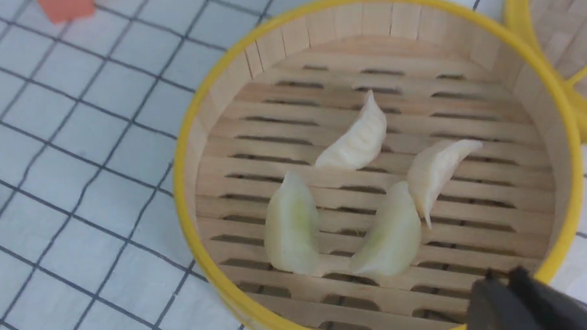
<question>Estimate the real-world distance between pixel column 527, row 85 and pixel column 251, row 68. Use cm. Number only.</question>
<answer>16.6</answer>
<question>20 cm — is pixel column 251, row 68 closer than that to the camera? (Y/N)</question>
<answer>N</answer>
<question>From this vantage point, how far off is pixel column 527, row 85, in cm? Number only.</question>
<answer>34.7</answer>
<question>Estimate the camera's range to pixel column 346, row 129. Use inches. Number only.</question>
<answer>14.6</answer>
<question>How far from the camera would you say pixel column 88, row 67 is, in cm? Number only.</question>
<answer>45.4</answer>
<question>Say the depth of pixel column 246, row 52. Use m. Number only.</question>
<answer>0.364</answer>
